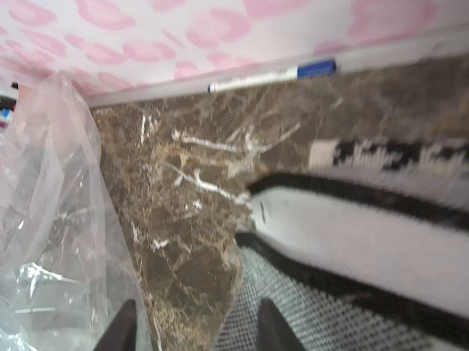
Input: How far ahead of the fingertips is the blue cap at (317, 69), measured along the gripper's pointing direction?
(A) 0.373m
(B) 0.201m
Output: B
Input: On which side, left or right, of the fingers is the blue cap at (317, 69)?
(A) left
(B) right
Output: B
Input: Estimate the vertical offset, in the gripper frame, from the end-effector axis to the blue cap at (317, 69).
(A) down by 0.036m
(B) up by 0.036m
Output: B
